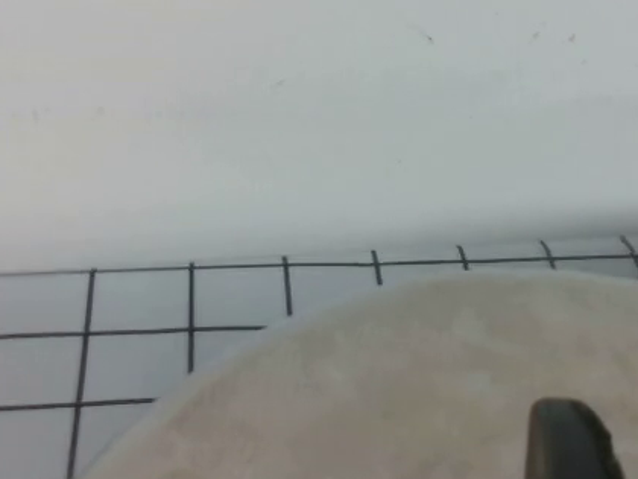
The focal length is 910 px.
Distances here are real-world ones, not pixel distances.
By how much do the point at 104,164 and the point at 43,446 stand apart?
13.5 cm

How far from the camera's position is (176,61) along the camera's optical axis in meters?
0.422

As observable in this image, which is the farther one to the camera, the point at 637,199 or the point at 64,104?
the point at 637,199

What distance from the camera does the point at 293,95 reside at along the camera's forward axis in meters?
0.439

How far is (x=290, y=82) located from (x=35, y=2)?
11.5 cm

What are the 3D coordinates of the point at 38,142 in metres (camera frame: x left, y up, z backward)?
(0.131, 0.046, -0.441)

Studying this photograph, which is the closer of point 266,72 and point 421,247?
point 266,72

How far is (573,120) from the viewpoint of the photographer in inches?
18.42

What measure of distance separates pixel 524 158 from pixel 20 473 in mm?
286

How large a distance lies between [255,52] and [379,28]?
57mm

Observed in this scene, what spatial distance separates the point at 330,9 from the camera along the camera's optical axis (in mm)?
412

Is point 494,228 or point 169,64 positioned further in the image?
point 494,228

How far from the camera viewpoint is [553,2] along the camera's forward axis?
1.380ft

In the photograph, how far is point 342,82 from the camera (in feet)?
1.435

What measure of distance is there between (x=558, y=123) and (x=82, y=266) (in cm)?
25.9

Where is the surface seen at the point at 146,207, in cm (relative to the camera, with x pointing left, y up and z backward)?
(8.7, 1.6, -47.2)

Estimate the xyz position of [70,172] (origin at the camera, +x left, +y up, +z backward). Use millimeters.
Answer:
(120, 32, -453)

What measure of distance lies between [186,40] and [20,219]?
13.0cm

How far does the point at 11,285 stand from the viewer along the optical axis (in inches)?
19.08

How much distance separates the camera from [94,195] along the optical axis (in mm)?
463

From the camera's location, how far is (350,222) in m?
0.495
